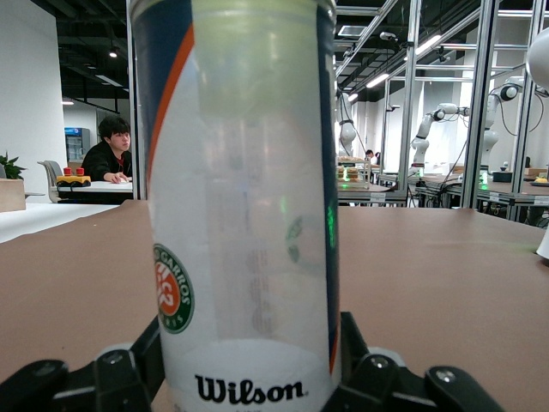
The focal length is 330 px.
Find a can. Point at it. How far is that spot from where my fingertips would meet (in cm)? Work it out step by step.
Where the fingertips would meet: at (256, 335), depth ≈ 16.4 cm
Can: at (235, 73), depth ≈ 8.7 cm
Forward = object depth − fingertip depth = 8.7 − 16.4 = -7.7 cm
Right of the fingertips ≈ -0.1 cm
Down from the fingertips ≈ -9.8 cm
Straight-line distance = √(forward² + right² + down²) = √((-7.7)² + (-0.1)² + (-9.8)²) = 12.5 cm
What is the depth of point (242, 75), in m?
0.09
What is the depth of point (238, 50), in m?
0.09
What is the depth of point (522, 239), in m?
0.71
